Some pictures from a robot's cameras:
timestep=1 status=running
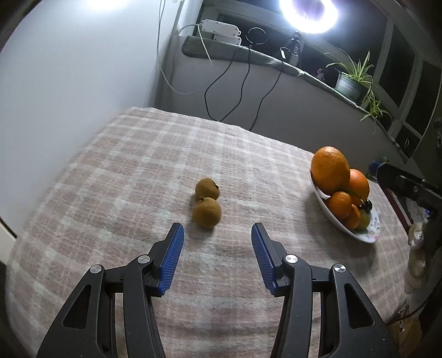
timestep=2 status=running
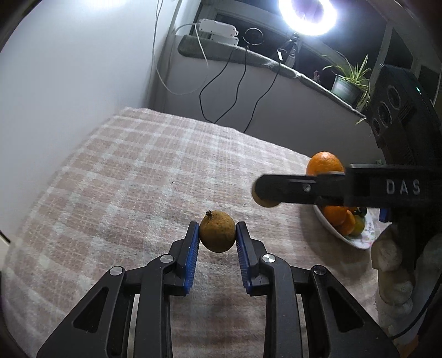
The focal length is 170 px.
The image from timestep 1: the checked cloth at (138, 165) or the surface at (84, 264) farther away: the checked cloth at (138, 165)
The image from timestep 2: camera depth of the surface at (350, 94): 50cm
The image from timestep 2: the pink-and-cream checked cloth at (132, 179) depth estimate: 18cm
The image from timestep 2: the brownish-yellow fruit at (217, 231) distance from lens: 11cm
